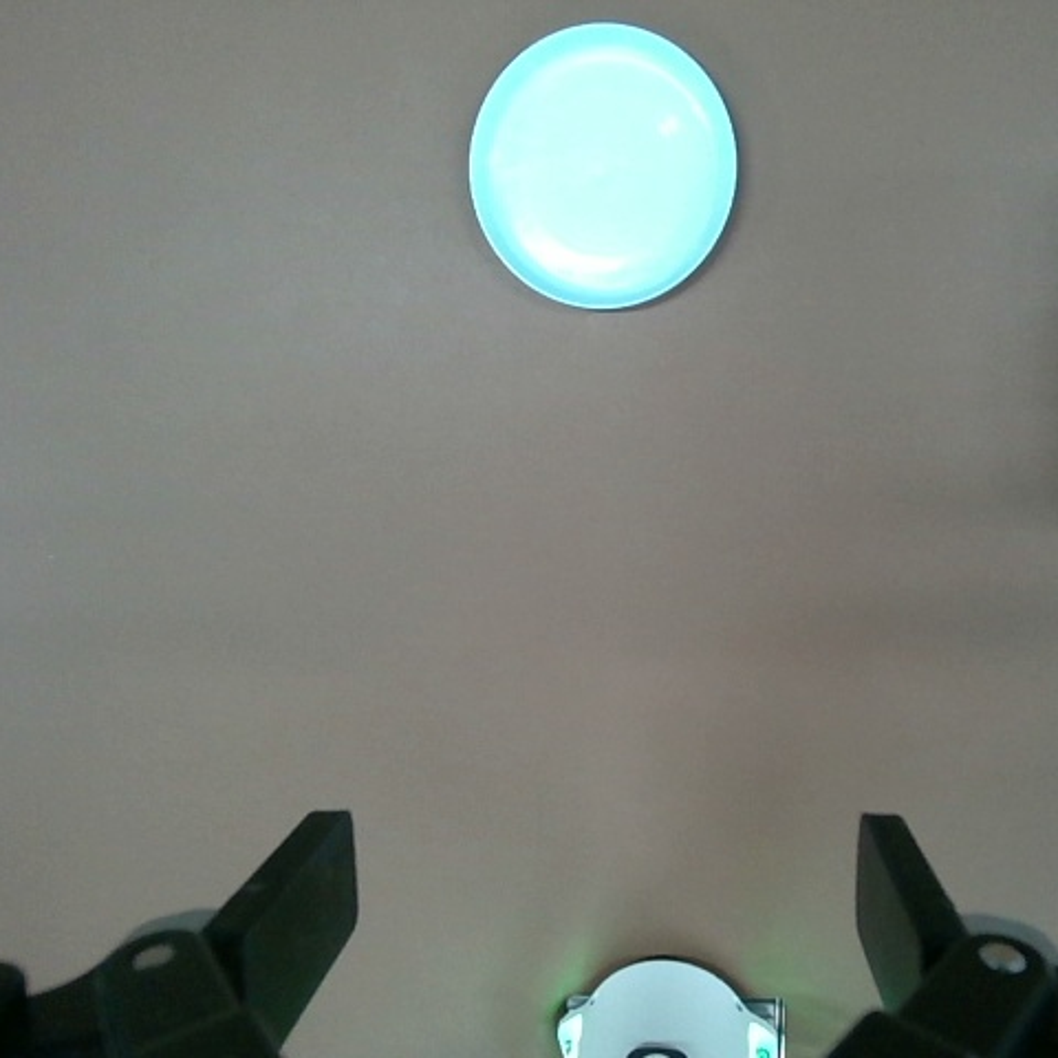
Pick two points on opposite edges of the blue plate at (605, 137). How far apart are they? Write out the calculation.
Physical size ≈ 18.4 cm
Edges: (470, 166), (735, 166)
Size in pixels = 735 − 470 = 265 px
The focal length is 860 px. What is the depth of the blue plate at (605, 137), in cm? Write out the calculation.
Distance = focal length × physical size ÷ size in pixels = 860 × 18.4 ÷ 265 = 59.7 cm
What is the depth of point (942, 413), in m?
0.618
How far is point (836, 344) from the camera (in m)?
0.613
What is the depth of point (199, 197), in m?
0.625
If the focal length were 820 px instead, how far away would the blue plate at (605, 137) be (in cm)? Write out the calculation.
Distance = focal length × physical size ÷ size in pixels = 820 × 18.4 ÷ 265 = 56.9 cm
